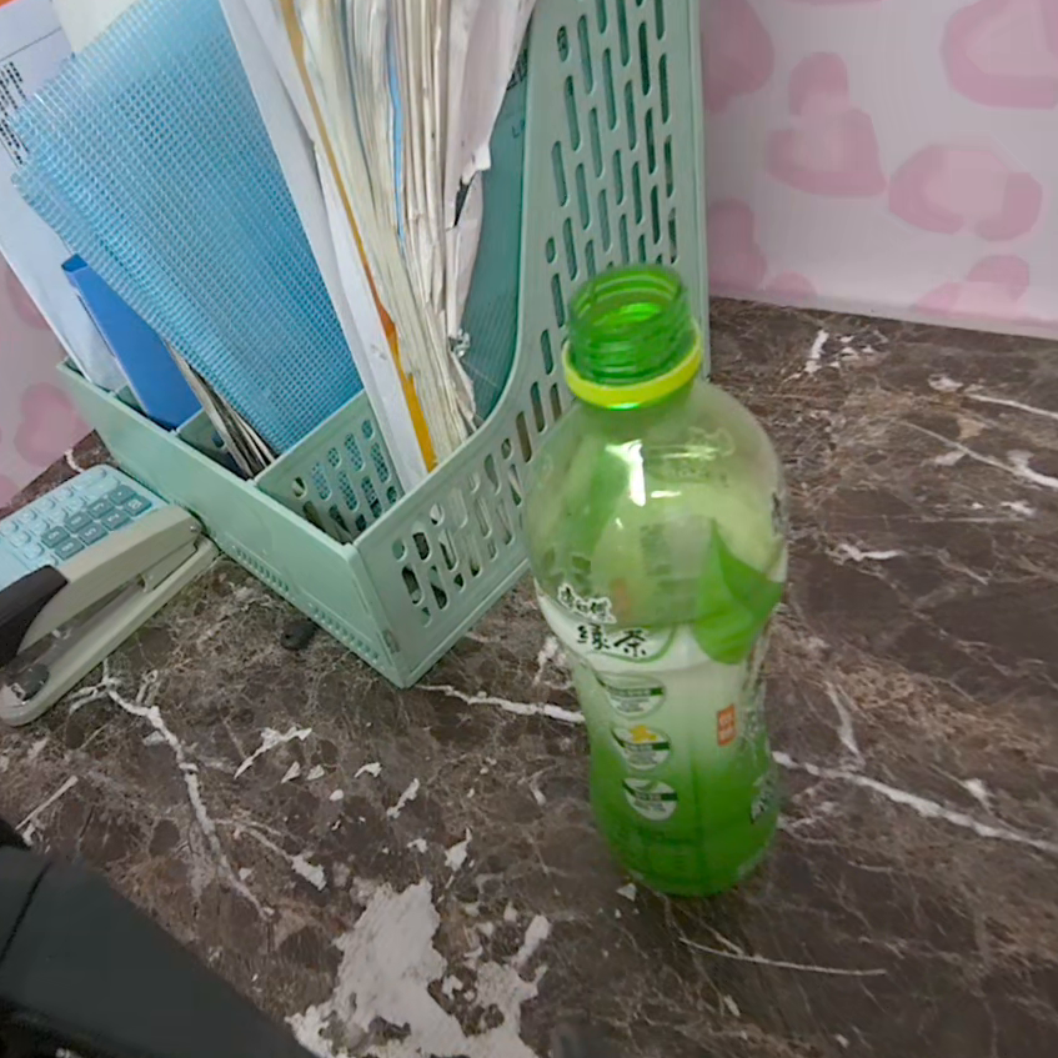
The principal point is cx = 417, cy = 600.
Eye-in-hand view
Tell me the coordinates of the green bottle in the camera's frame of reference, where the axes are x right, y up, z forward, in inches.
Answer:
(2.2, 0.6, 7.7)
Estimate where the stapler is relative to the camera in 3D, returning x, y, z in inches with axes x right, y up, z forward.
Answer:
(-8.0, 0.7, 18.9)
